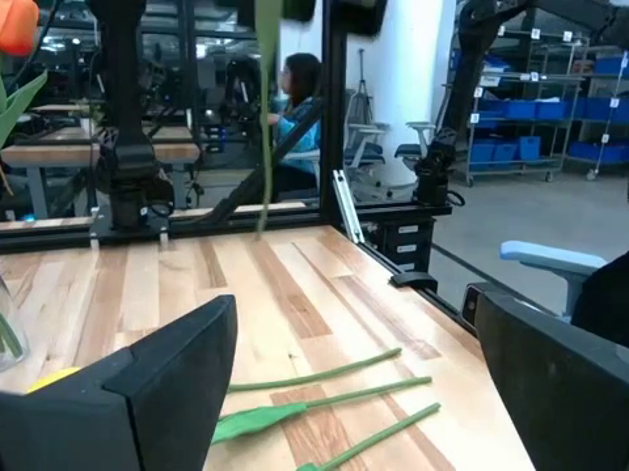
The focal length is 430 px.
Question: Give the lateral move that would center the gripper on the orange tulip at (7, 25). In centimeters, please. Tell me briefly.
Answer: Estimate: 24.7 centimetres left.

Question: What advance is still needed to bring the fingertips level with the orange tulip at (7, 25)? In centimeters, please. Tell me briefly.
Answer: 25.2 centimetres more.

Question: Give the up/down error between the gripper's forward axis and the orange tulip at (7, 25), measured in the wrist camera view. In centimeters, please. Tell me briefly.
Answer: Go 9.9 centimetres up.

